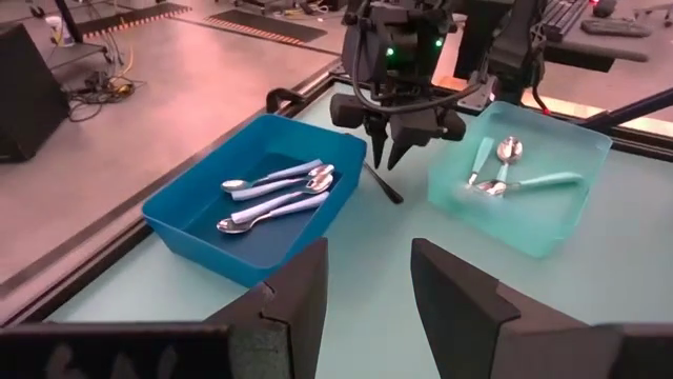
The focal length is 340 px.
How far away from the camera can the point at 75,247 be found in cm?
153.6

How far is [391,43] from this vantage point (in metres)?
0.360

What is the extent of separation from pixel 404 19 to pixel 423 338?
13.26 inches

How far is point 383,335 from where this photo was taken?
350 mm

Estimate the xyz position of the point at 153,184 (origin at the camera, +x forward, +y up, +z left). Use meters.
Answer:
(1.863, 0.043, 1.026)

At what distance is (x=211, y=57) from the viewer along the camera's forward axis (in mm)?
3206

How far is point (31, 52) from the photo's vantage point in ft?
6.763

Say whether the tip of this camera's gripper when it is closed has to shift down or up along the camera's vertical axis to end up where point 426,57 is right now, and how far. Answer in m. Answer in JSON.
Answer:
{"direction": "up", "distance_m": 0.179}

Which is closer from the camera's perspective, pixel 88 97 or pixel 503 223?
pixel 503 223

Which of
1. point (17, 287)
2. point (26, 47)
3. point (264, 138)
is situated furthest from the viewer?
point (26, 47)

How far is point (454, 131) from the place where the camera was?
0.462 metres

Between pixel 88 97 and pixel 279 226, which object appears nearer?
pixel 279 226

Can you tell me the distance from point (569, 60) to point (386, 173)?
2.230 ft

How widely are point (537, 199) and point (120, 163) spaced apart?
2189mm

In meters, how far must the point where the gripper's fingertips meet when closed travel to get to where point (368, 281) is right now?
0.302

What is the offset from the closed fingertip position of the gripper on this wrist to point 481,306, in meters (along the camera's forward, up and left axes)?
(-0.046, -0.003, -0.017)

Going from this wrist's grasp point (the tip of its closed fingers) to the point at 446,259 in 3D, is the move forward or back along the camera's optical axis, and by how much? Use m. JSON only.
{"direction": "back", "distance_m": 0.022}

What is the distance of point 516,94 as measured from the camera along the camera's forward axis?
0.633 metres

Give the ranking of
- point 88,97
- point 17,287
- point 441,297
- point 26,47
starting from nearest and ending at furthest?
point 441,297 < point 17,287 < point 26,47 < point 88,97

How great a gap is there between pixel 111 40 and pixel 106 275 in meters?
3.811

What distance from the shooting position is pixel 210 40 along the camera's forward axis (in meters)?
3.531

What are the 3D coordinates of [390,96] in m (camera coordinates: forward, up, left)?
(0.423, 0.119, -0.064)

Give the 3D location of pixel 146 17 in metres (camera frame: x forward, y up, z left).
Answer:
(3.998, 2.077, 2.287)

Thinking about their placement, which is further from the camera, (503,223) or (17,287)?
(17,287)

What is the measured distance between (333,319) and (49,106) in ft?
8.914

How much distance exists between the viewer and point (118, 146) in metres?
2.123

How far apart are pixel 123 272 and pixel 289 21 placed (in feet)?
13.746
